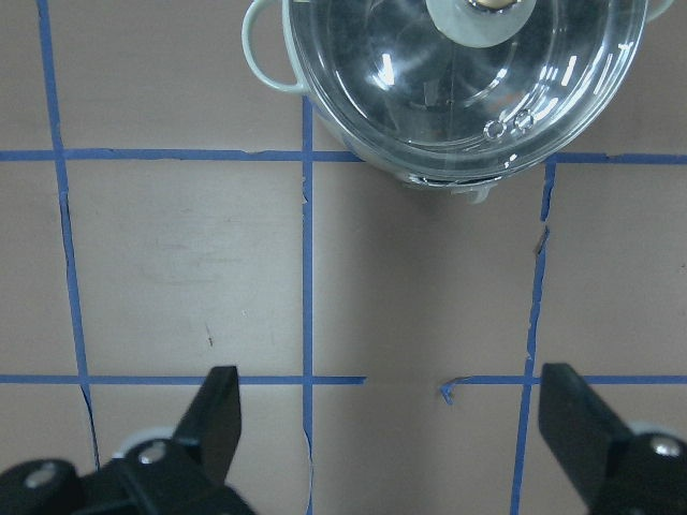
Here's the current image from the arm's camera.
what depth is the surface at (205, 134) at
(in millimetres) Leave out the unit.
476
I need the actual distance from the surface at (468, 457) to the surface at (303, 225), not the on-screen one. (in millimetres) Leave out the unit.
318
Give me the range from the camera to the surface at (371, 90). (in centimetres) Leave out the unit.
43.2
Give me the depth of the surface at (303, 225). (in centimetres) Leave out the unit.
49.8
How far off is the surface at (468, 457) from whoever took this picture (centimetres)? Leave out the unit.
56.0
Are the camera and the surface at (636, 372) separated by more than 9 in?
Yes.
